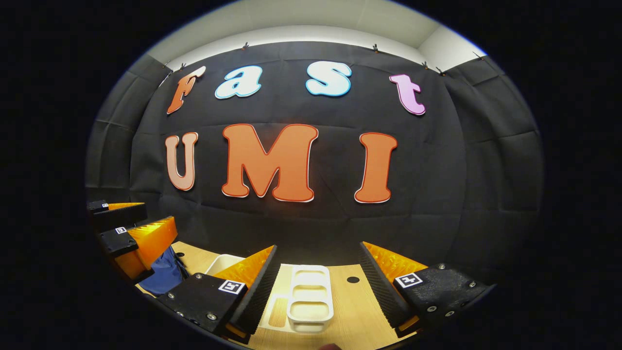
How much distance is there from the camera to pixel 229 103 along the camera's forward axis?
1.661ft

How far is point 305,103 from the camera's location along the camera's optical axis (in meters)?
0.51

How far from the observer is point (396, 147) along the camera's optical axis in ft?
1.73

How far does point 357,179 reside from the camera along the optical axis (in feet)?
1.80

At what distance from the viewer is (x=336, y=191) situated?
21.90 inches

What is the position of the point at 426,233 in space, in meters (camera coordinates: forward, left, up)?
(0.580, -0.567, -0.302)

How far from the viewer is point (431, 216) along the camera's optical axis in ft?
1.86

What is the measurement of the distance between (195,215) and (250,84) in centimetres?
71.7

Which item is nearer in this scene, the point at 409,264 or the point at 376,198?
the point at 409,264

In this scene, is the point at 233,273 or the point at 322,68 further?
the point at 322,68

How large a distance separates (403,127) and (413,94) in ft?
0.72

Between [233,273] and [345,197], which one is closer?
[233,273]

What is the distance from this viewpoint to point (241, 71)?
1.633ft

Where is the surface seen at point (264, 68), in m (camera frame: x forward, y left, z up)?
(0.496, 0.212, 0.555)

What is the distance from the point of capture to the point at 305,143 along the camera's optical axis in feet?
1.71

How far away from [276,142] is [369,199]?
415 mm

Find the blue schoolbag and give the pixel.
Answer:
[165, 274]

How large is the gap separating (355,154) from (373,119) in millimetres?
173
